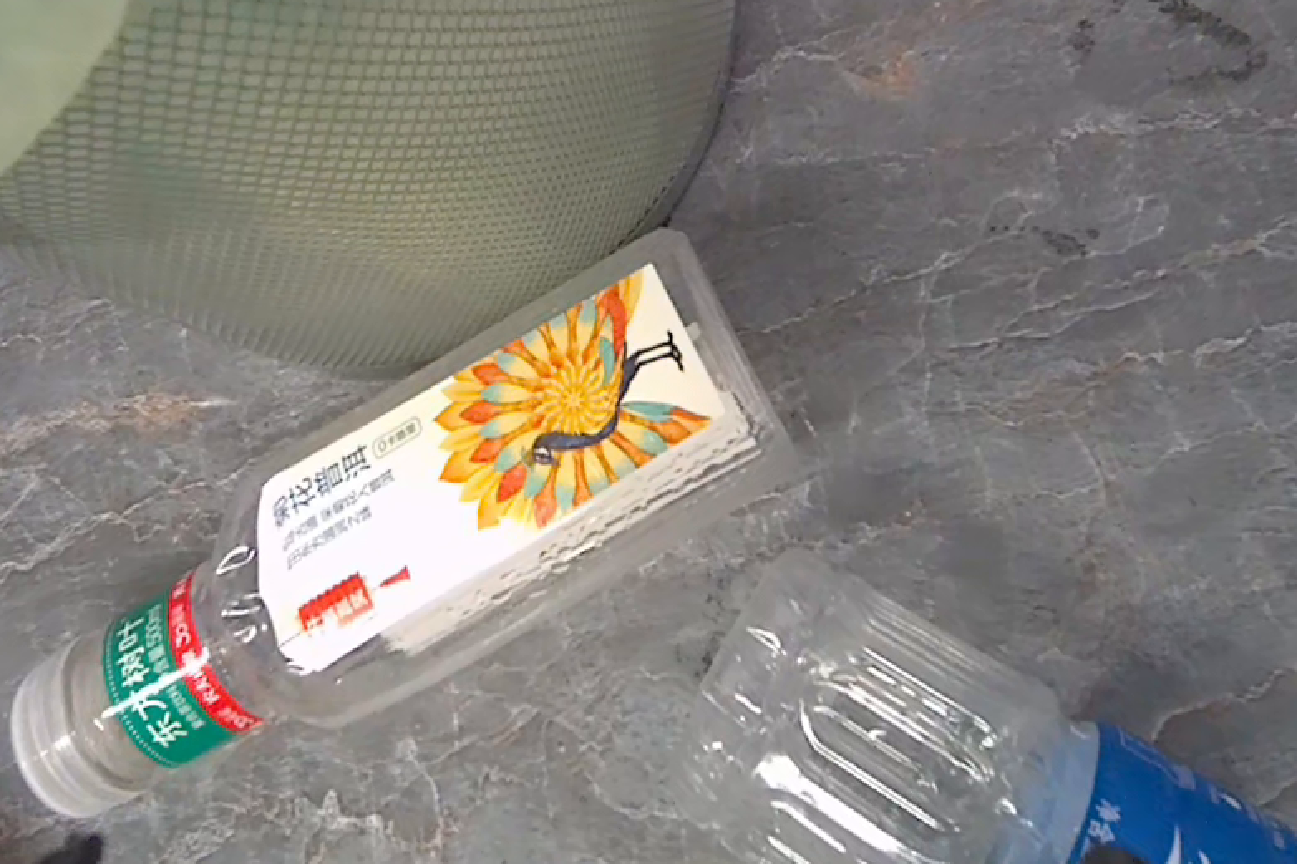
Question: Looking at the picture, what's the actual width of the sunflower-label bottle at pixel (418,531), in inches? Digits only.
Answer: 2.5

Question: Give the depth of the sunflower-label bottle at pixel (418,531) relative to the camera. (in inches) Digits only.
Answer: 9.9

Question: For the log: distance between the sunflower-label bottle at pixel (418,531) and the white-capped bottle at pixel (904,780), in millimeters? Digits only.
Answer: 113

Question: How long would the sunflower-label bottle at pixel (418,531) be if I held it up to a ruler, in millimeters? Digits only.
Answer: 202

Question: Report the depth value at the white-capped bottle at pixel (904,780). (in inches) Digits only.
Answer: 8.7

